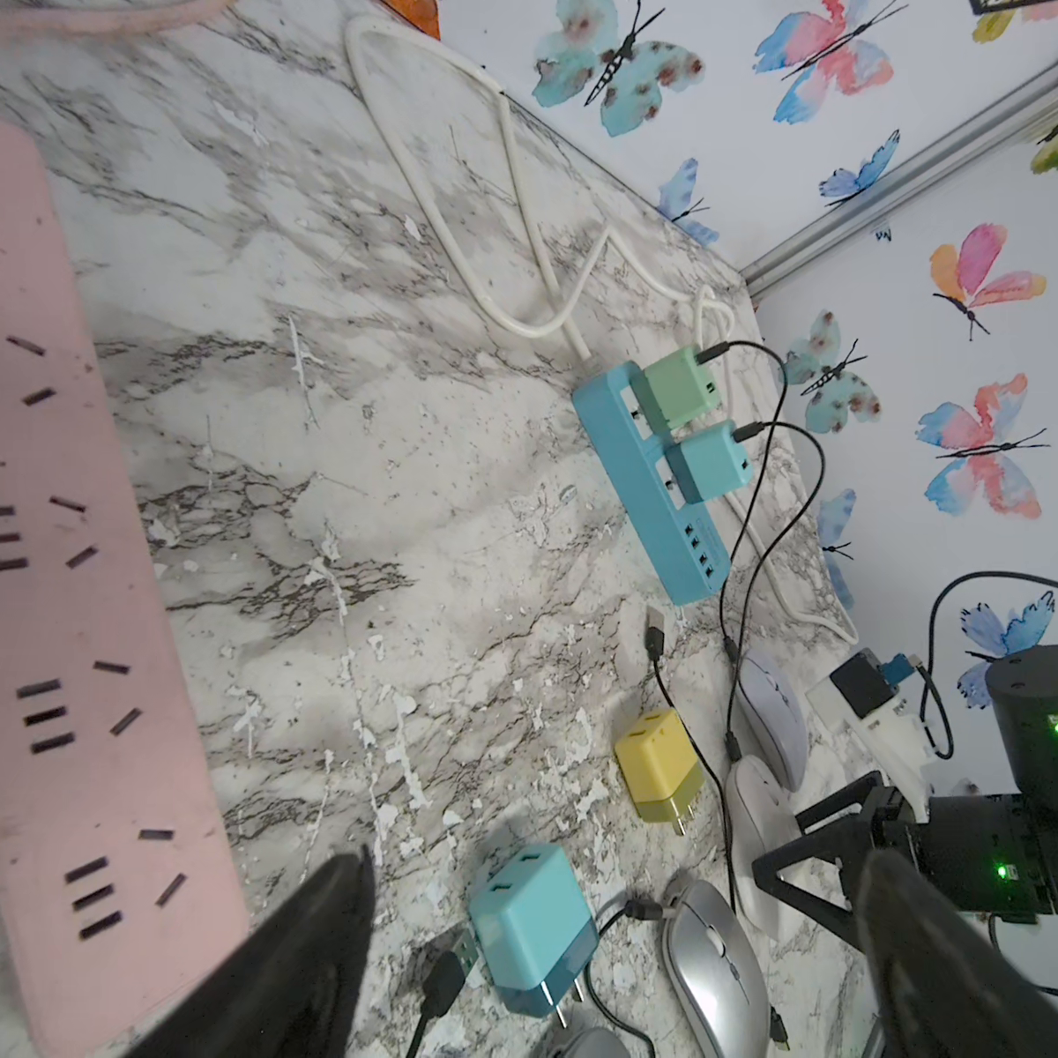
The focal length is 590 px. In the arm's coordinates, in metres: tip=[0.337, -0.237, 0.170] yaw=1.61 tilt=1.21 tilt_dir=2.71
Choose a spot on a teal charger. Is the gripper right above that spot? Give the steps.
Teal charger: pixel (530, 912)
Going straight down, the gripper lands at: (225, 886)
Offset right in the picture ≈ 0.103 m
Offset up in the picture ≈ -0.007 m
Picture right, in the arm's axes = (cos(yaw), sin(yaw)) = (cos(1.61), sin(1.61)) = (-0.039, 0.999)
Picture up, in the arm's axes = (-sin(yaw), cos(yaw)) = (-0.999, -0.039)
Move = offset right × picture right + offset up × picture up = 0.103 × (-0.039, 0.999) + (-0.007) × (-0.999, -0.039) = (0.003, 0.103) m
Goal = tip + move = (0.337, -0.237) + (0.003, 0.103) = (0.340, -0.134) m
Distance to move = √(0.003² + 0.103²) = 0.103 m
Lined up (within 0.02 m)? 0.103 ≥ 0.02, so no
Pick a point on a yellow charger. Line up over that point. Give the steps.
Yellow charger: pixel (653, 751)
Going straight down, the gripper lands at: (225, 886)
Offset right in the picture ≈ 0.186 m
Offset up in the picture ≈ 0.061 m
Picture right, in the arm's axes = (cos(yaw), sin(yaw)) = (cos(1.61), sin(1.61)) = (-0.039, 0.999)
Picture up, in the arm's axes = (-sin(yaw), cos(yaw)) = (-0.999, -0.039)
Move = offset right × picture right + offset up × picture up = 0.186 × (-0.039, 0.999) + 0.061 × (-0.999, -0.039) = (-0.068, 0.183) m
Goal = tip + move = (0.337, -0.237) + (-0.068, 0.183) = (0.269, -0.054) m
Distance to move = √((-0.068)² + 0.183²) = 0.195 m
Lined up already (within 0.02 m)? 0.195 ≥ 0.02, so no
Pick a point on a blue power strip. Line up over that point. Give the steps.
Blue power strip: pixel (677, 531)
Going straight down, the gripper lands at: (225, 886)
Offset right in the picture ≈ 0.211 m
Offset up in the picture ≈ 0.197 m
Picture right, in the arm's axes = (cos(yaw), sin(yaw)) = (cos(1.61), sin(1.61)) = (-0.039, 0.999)
Picture up, in the arm's axes = (-sin(yaw), cos(yaw)) = (-0.999, -0.039)
Move = offset right × picture right + offset up × picture up = 0.211 × (-0.039, 0.999) + 0.197 × (-0.999, -0.039) = (-0.205, 0.203) m
Goal = tip + move = (0.337, -0.237) + (-0.205, 0.203) = (0.132, -0.034) m
Distance to move = √((-0.205)² + 0.203²) = 0.289 m
Lined up already (within 0.02 m)? 0.289 ≥ 0.02, so no
